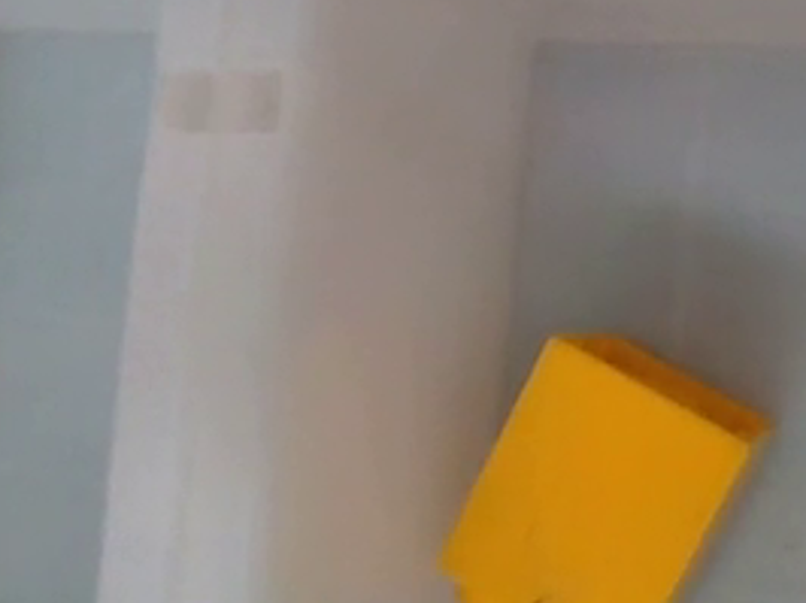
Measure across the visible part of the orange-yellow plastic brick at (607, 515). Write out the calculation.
True size ~ 3.1 cm
Edges: (493, 451), (691, 562)
Size in pixels = sqrt((691 - 493)**2 + (562 - 451)**2) = 227 px
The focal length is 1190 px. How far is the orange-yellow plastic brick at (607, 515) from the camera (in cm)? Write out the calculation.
Depth = focal length * true size / size in pixels = 1190 * 3.1 / 227 = 16.3 cm
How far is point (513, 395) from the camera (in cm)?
19.8
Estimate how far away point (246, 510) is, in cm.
13.1
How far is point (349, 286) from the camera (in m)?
0.14
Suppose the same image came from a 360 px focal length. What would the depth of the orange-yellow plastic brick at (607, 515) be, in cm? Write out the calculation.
Depth = focal length * true size / size in pixels = 360 * 3.1 / 227 = 4.9 cm
